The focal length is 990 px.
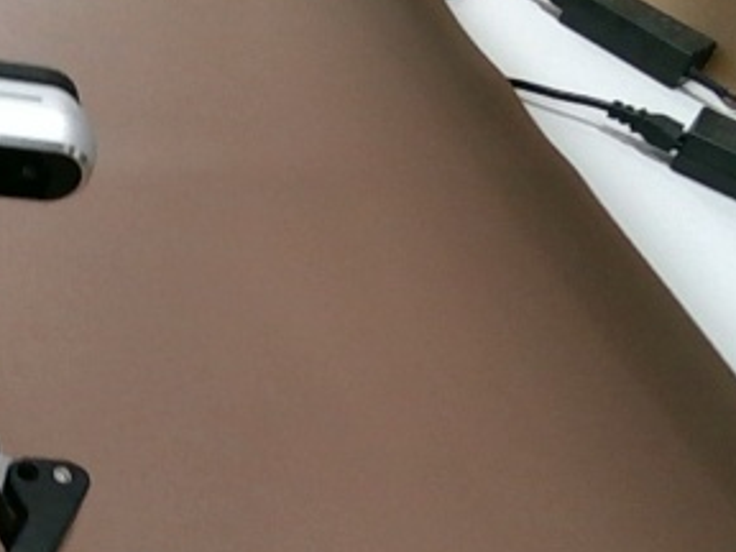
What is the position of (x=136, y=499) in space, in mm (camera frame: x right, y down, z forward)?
(-89, 86, 371)

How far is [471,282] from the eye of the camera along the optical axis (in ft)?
1.73

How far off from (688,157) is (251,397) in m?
0.38

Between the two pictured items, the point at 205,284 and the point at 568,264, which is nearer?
the point at 205,284

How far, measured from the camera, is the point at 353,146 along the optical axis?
23.12 inches

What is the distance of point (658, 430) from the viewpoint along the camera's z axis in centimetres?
48.4

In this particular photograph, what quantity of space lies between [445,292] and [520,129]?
18.2cm

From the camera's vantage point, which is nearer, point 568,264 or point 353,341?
point 353,341

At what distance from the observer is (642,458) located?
0.47 m

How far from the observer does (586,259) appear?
0.57 meters

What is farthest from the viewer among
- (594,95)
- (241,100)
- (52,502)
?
(594,95)

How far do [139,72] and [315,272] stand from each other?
183mm

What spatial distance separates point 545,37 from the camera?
0.77 m

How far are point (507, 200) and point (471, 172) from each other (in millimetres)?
28

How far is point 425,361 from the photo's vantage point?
18.59 inches

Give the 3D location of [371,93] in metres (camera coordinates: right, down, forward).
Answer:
(0.001, -0.116, 0.636)

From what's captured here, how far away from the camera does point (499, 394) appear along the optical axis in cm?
47.1

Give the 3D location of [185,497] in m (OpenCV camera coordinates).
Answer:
(-0.071, 0.086, 0.379)

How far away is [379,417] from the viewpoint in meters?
0.44

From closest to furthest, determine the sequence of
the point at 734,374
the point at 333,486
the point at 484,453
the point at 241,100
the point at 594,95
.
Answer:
the point at 333,486 → the point at 484,453 → the point at 734,374 → the point at 241,100 → the point at 594,95

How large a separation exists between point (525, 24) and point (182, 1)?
0.27 meters

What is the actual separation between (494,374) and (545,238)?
0.399ft
